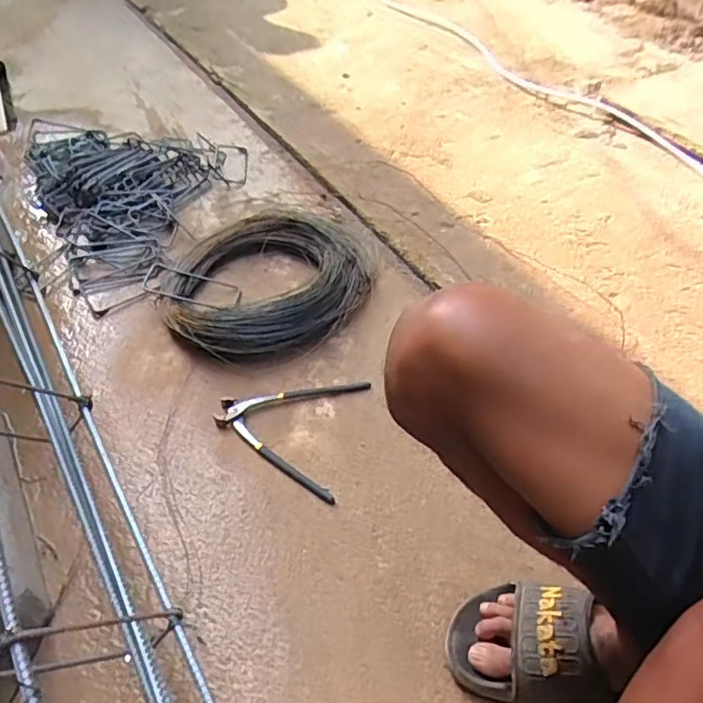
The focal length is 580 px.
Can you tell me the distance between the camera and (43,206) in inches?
47.11

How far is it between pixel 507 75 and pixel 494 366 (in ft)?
4.811

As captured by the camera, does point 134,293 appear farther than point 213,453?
Yes

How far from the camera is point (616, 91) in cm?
137.2

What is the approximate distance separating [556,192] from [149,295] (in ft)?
2.587

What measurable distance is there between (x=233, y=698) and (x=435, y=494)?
0.306 m

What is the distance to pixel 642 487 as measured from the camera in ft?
1.178

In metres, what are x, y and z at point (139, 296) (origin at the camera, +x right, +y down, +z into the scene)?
(-0.358, -0.093, 0.986)

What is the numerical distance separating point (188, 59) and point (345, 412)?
5.254ft

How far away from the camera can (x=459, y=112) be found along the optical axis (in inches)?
56.13

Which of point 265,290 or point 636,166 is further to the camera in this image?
point 636,166

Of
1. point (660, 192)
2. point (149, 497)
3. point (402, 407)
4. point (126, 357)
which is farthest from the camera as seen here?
point (660, 192)

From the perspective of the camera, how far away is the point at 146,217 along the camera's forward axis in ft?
3.735

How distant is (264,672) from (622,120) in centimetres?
131.1

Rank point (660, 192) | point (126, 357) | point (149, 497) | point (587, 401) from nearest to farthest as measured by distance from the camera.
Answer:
point (587, 401)
point (149, 497)
point (126, 357)
point (660, 192)

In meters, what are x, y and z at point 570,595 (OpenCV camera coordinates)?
(0.212, 0.236, 0.565)

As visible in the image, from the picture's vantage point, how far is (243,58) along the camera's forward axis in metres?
1.825

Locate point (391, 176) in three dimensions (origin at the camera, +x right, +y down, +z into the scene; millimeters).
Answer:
(82, -358, 1193)

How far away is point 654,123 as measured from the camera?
1264 mm

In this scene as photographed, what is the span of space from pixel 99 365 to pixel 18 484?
0.221 metres

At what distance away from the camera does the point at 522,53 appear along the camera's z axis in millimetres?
1631

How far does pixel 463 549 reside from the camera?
0.667 m

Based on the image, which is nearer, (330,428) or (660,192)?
(330,428)
